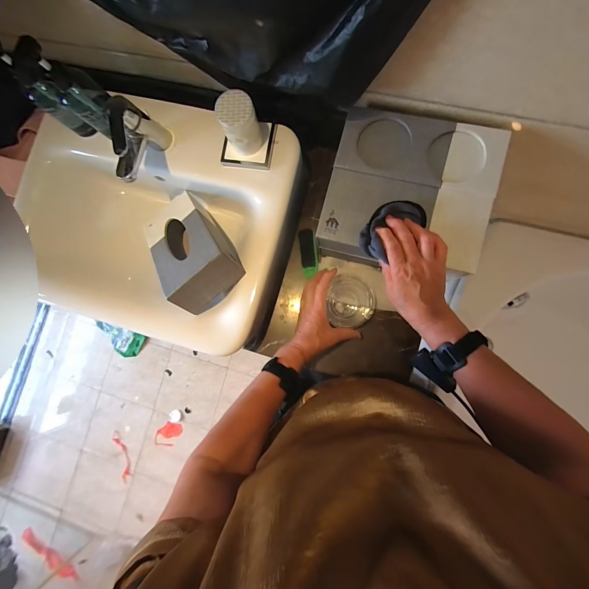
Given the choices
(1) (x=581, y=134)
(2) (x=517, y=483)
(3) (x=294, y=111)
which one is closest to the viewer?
(2) (x=517, y=483)

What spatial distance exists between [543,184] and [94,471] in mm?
1916

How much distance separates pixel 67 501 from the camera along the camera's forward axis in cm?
127.0

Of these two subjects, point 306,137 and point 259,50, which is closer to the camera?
point 259,50

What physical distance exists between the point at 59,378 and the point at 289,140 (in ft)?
5.708

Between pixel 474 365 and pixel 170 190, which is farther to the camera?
pixel 170 190

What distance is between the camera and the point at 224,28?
342 millimetres

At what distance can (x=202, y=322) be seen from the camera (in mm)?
528

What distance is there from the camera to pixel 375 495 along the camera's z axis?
0.648 ft

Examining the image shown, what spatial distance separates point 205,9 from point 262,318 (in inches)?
18.48

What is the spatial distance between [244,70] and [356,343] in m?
0.489

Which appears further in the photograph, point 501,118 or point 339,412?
point 501,118

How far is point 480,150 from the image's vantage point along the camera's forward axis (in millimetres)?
428

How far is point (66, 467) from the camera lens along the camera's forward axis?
1.400 metres

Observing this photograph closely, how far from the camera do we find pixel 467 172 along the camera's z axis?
0.431 m

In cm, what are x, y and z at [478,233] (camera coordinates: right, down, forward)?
(27.9, -9.2, 42.8)

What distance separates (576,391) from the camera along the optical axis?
1168 millimetres

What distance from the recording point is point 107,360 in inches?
56.65

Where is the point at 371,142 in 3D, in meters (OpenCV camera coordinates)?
(0.123, -0.244, 0.454)

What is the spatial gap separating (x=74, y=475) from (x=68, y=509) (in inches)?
5.14

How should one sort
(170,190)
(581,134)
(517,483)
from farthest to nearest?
(170,190), (581,134), (517,483)

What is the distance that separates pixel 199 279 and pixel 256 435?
0.844 feet

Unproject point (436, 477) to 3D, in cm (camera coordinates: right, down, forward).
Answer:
(10.0, 12.9, 20.0)
